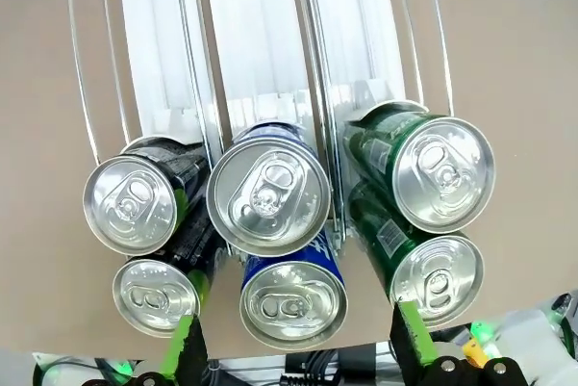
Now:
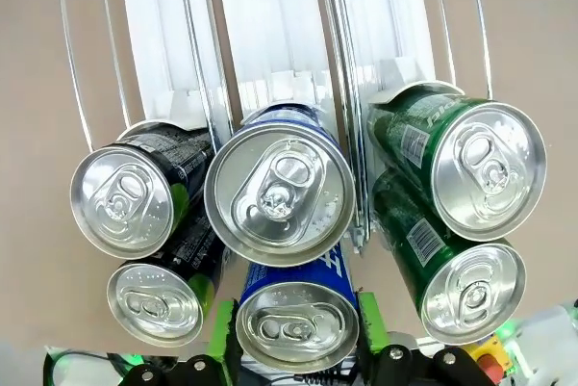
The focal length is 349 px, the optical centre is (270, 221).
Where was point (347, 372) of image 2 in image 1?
[331, 377]
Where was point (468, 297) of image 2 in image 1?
[432, 284]
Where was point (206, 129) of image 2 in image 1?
[200, 144]
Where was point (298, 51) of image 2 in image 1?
[282, 74]
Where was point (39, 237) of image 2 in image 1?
[37, 245]
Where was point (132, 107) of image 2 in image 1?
[130, 124]
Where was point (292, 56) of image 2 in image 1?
[277, 79]
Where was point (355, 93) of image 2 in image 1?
[331, 113]
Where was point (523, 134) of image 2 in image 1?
[474, 142]
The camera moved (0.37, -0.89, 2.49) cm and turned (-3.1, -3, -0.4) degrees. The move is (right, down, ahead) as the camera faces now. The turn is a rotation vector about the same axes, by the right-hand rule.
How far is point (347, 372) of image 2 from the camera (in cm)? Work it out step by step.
Match in image 1: (331, 377)
Lens distortion: too large to triangulate
Depth by eye: about 49.2 cm
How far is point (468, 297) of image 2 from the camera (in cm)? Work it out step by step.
Match in image 1: (432, 284)
Lens distortion: too large to triangulate
Depth by eye: about 12.4 cm
